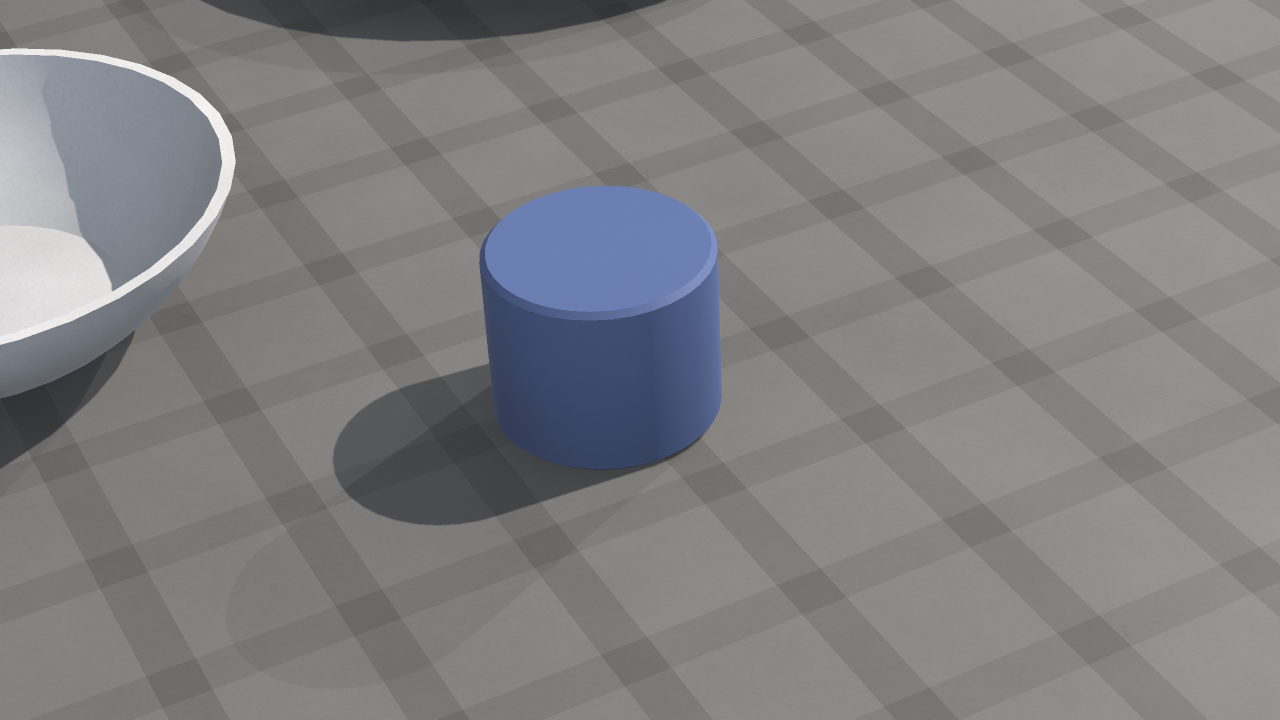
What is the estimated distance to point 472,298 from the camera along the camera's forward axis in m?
0.54

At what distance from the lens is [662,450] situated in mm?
489

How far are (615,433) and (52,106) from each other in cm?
18.1

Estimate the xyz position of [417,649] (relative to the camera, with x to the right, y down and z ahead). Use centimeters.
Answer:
(-4.2, 5.5, 44.8)

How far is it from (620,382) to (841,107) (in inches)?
6.18

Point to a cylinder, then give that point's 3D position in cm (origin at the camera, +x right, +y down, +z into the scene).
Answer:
(602,326), at (-0.7, -0.7, 46.6)

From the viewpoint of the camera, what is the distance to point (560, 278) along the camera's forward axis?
47.6 cm

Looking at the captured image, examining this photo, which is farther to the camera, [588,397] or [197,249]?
[197,249]

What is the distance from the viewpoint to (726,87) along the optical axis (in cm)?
61.5

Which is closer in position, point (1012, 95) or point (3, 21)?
point (1012, 95)

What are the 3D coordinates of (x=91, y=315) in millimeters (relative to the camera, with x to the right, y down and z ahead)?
(-112, -9, 483)

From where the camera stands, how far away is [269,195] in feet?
1.91

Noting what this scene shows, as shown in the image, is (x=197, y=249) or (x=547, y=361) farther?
(x=197, y=249)

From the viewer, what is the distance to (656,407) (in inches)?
18.95

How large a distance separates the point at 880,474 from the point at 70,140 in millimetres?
220

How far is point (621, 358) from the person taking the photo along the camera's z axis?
47.2 cm

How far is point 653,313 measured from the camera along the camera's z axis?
0.47 meters

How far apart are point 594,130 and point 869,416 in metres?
0.14
